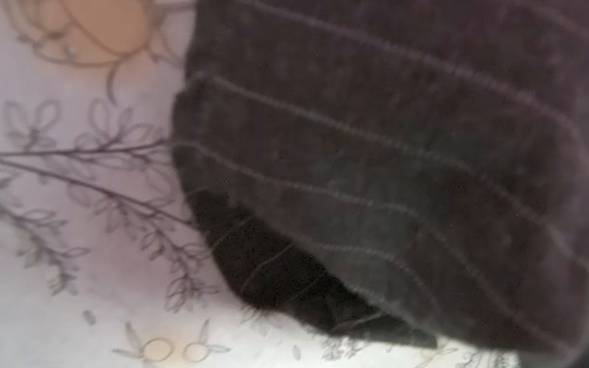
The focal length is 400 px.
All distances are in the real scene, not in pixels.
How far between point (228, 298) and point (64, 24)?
6.0 centimetres

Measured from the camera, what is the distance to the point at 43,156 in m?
0.077

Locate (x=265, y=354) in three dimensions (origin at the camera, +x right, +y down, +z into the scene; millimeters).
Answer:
(-7, 44, 109)

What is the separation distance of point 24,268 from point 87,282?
10 millimetres

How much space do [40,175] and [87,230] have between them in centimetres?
1.2

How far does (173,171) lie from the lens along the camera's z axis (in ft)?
0.275

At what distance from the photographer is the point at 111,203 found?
0.272ft

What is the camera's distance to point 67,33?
2.82 inches

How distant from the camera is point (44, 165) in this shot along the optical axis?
0.078m

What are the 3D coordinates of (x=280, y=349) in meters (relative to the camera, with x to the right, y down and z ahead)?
(-0.003, 0.044, 0.110)

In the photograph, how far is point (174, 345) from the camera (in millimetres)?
99

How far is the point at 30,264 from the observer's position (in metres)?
0.083

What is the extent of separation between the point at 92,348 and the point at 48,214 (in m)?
0.031

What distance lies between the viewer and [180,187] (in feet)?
0.280

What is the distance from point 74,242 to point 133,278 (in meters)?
0.013

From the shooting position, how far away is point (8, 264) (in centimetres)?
8.1

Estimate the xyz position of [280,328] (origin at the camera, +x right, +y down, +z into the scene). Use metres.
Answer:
(-0.003, 0.037, 0.107)
